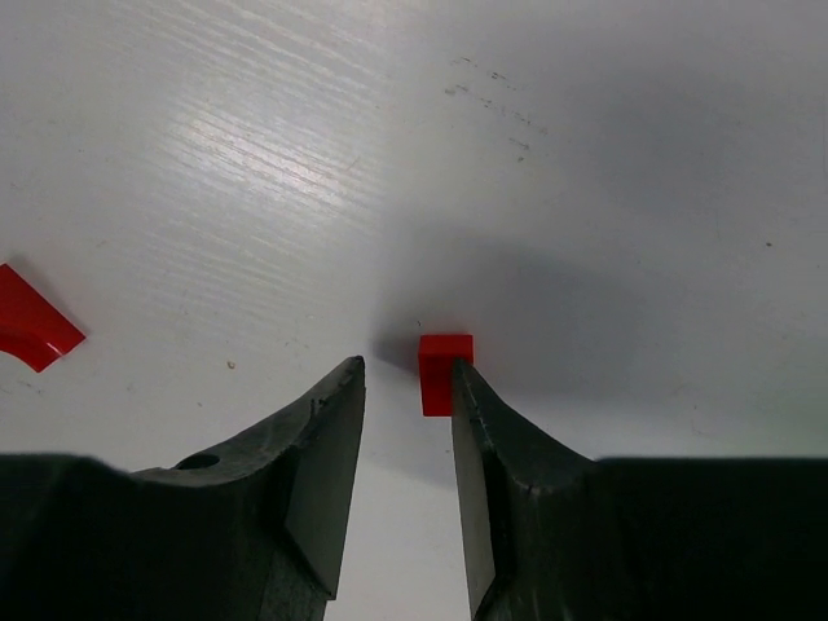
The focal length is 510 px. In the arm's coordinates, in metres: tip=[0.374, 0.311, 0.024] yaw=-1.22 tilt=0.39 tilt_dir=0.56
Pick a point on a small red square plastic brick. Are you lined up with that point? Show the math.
Small red square plastic brick: pixel (443, 373)
Going straight down, the gripper lands at: (410, 351)
Gap right in the image ~ 0.011 m
Gap up in the image ~ -0.003 m
Image right, in the arm's axes = (cos(yaw), sin(yaw)) = (cos(-1.22), sin(-1.22)) = (0.344, -0.939)
Image up, in the arm's axes = (-sin(yaw), cos(yaw)) = (0.939, 0.344)
Move = gap right * image right + gap up * image up = 0.011 * (0.344, -0.939) + (-0.003) * (0.939, 0.344) = (0.001, -0.011) m
New position = tip + move = (0.374, 0.311) + (0.001, -0.011) = (0.375, 0.300) m
Distance to move = sqrt(0.001**2 + (-0.011)**2) = 0.011 m
Lined up (within 0.02 m)? 0.011 < 0.02, so yes
